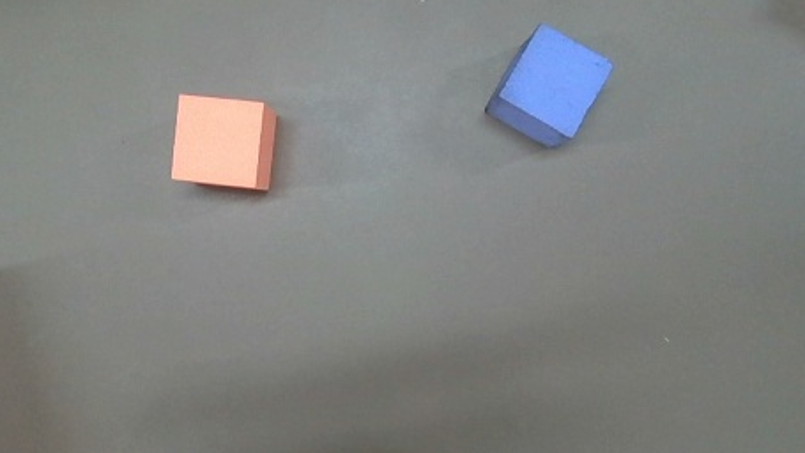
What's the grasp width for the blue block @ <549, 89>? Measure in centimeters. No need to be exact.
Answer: roughly 6 centimeters
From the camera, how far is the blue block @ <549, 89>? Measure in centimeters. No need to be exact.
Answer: roughly 47 centimeters
